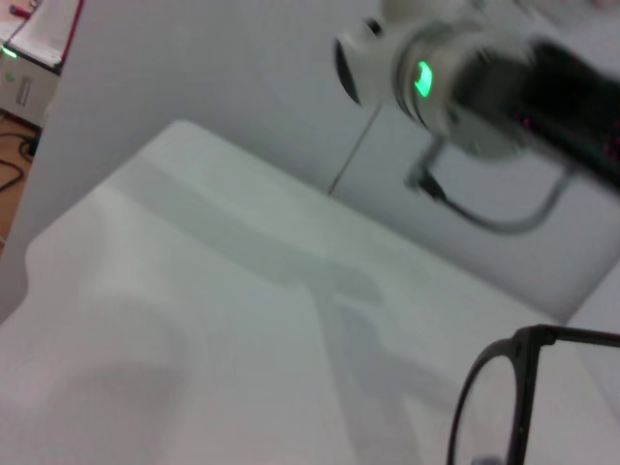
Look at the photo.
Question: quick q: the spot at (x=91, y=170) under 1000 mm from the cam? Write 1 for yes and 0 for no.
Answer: 1

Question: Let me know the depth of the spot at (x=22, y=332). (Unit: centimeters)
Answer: 33 cm

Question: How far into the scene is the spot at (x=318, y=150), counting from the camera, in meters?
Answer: 0.74 m

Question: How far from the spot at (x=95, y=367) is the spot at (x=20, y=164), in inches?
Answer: 60 in

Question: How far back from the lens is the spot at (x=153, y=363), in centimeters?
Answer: 36 cm

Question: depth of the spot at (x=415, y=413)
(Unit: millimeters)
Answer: 465 mm

